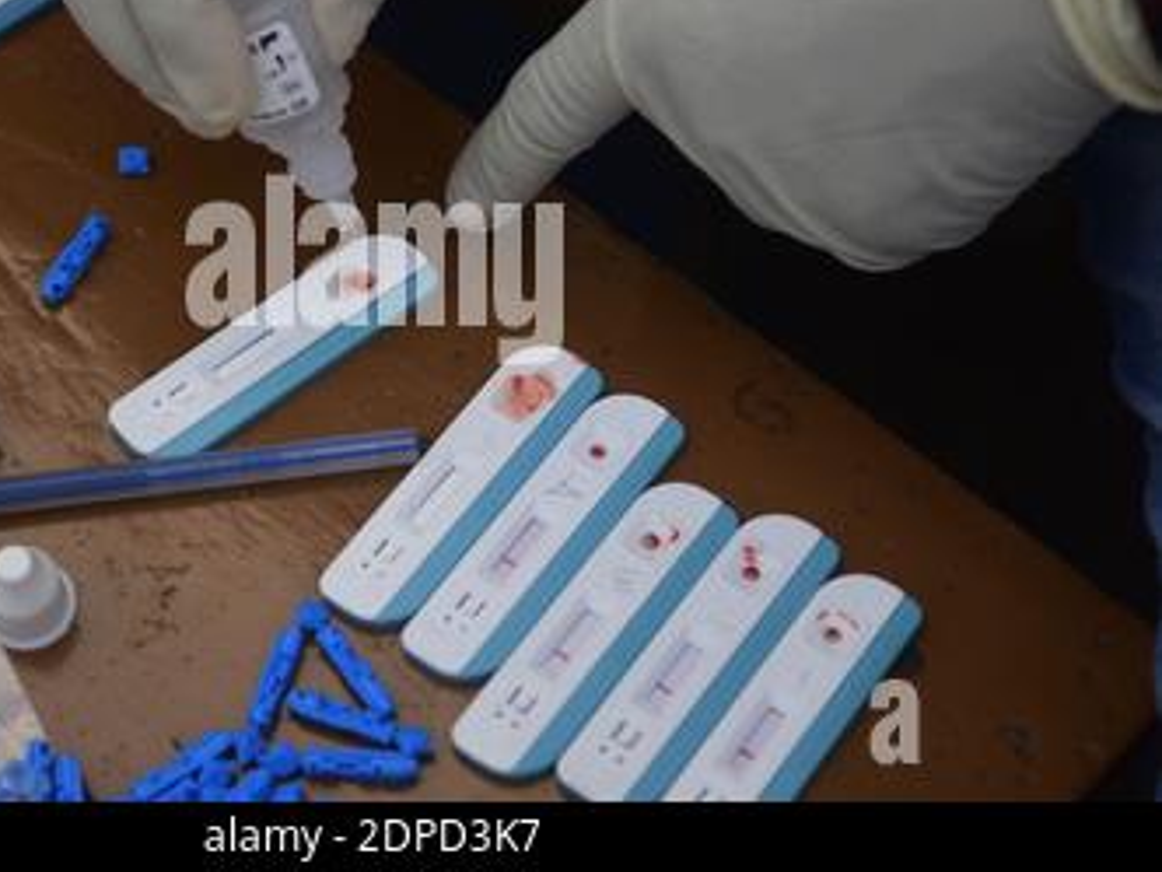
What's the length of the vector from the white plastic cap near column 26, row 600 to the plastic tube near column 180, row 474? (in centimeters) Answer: 4.4 centimeters
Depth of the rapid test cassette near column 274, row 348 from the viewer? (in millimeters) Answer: 577 millimeters
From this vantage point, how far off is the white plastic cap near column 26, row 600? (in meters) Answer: 0.536 meters
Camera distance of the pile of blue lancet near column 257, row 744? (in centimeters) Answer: 53.4 centimeters
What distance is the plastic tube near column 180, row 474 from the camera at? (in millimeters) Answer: 561 millimeters
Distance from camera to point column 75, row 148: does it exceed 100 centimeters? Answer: Nope
